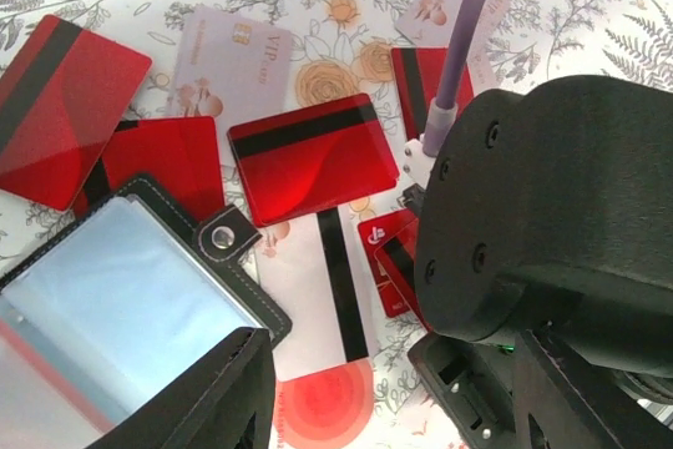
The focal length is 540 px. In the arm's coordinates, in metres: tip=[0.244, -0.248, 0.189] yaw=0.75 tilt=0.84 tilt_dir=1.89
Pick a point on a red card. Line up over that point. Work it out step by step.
Red card: pixel (29, 144)
Going straight down, the gripper lands at: (238, 343)
Offset right in the picture ≈ -0.099 m
Offset up in the picture ≈ 0.086 m
Picture right, in the arm's axes = (cos(yaw), sin(yaw)) = (cos(0.75), sin(0.75)) = (0.732, 0.682)
Picture up, in the arm's axes = (-sin(yaw), cos(yaw)) = (-0.682, 0.732)
Move = offset right × picture right + offset up × picture up = -0.099 × (0.732, 0.682) + 0.086 × (-0.682, 0.732) = (-0.131, -0.005) m
Target = tip + move = (0.244, -0.248) + (-0.131, -0.005) = (0.113, -0.253) m
Distance to move = √((-0.131)² + (-0.005)²) = 0.131 m
Lined up to begin with (within 0.02 m)? 0.131 ≥ 0.02, so no
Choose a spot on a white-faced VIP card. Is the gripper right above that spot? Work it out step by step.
White-faced VIP card: pixel (234, 50)
Going straight down, the gripper lands at: (238, 343)
Offset right in the picture ≈ -0.013 m
Offset up in the picture ≈ 0.150 m
Picture right, in the arm's axes = (cos(yaw), sin(yaw)) = (cos(0.75), sin(0.75)) = (0.732, 0.682)
Picture up, in the arm's axes = (-sin(yaw), cos(yaw)) = (-0.682, 0.732)
Move = offset right × picture right + offset up × picture up = -0.013 × (0.732, 0.682) + 0.150 × (-0.682, 0.732) = (-0.112, 0.101) m
Target = tip + move = (0.244, -0.248) + (-0.112, 0.101) = (0.132, -0.147) m
Distance to move = √((-0.112)² + 0.101²) = 0.151 m
Lined up (within 0.02 m)? 0.151 ≥ 0.02, so no
